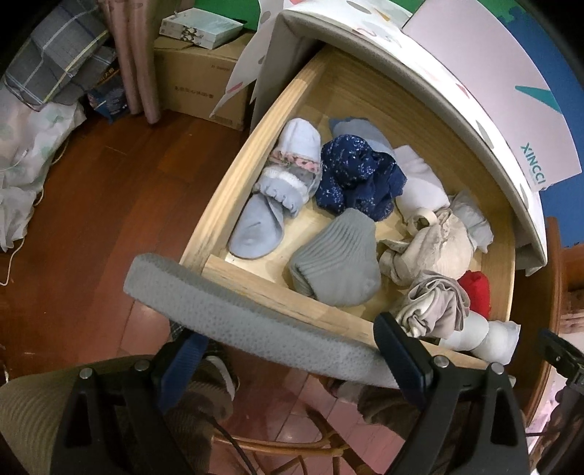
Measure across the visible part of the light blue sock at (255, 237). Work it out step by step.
Physical size ≈ 5.4 cm
Opposite edges: (246, 259), (273, 200)
Size in pixels = √((273 − 246)² + (259 − 200)²) = 65 px
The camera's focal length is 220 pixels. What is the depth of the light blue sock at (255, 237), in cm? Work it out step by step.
Distance from the camera = focal length × physical size / size in pixels = 220 × 5.4 / 65 = 18.3 cm
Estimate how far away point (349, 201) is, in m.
0.197
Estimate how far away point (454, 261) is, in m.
0.184
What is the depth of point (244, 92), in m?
0.418
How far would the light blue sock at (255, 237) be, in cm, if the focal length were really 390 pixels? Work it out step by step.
Distance from the camera = focal length × physical size / size in pixels = 390 × 5.4 / 65 = 32.4 cm
